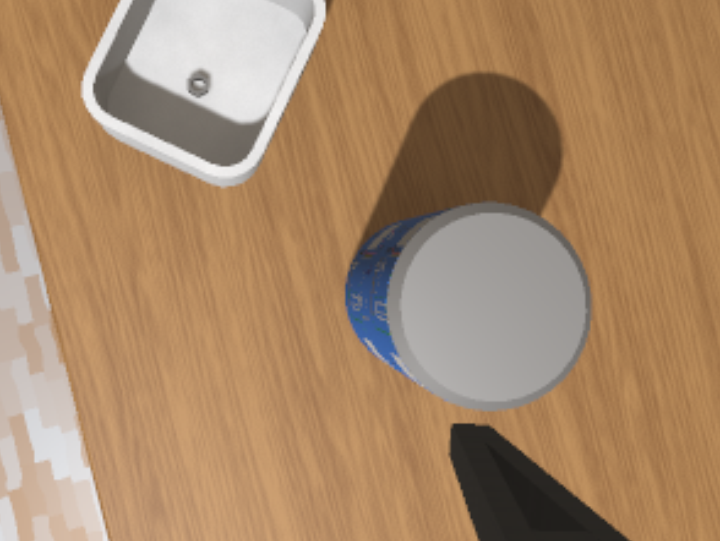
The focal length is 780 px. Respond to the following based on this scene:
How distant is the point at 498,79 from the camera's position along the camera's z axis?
39.5 centimetres

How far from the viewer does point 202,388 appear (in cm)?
37.3

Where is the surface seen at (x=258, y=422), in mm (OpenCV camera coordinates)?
(-49, 73, 377)

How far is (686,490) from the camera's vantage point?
0.413 meters

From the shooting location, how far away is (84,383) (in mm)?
363

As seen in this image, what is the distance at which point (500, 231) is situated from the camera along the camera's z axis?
28.1cm

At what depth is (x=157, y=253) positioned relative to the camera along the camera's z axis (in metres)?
0.369

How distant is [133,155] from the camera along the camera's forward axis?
1.201 ft

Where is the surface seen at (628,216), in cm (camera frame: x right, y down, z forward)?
(13.3, -2.7, 40.7)

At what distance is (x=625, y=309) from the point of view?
407 millimetres

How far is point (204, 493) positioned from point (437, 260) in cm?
17.8

